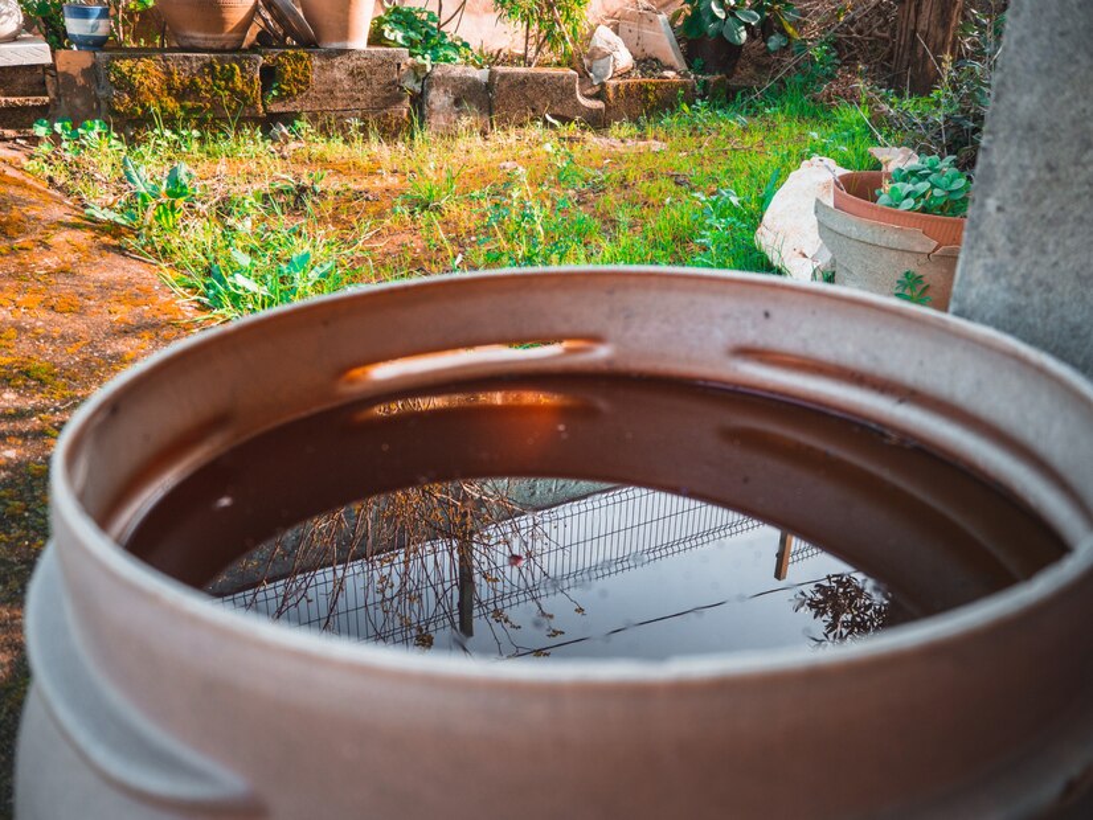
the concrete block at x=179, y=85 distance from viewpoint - 405.7 cm
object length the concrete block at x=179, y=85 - 43.5 cm
